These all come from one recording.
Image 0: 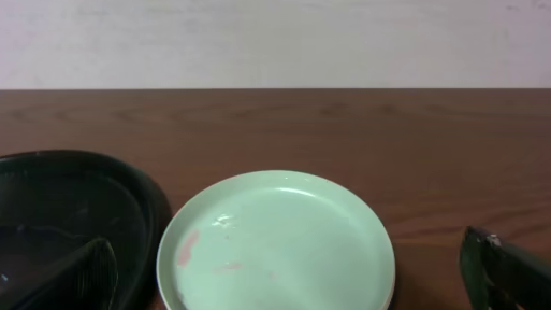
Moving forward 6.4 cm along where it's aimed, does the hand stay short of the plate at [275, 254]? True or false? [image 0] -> True
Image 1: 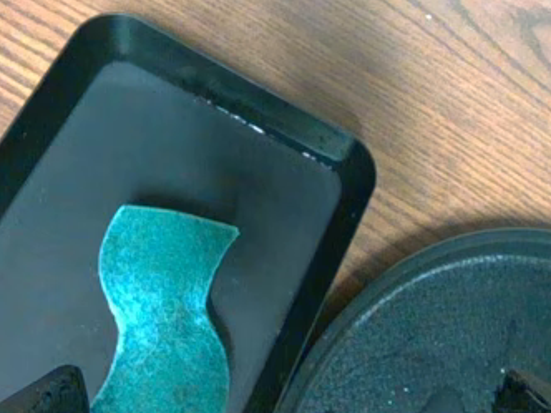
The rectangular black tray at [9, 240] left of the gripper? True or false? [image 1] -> True
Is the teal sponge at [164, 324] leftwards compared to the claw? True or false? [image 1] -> True
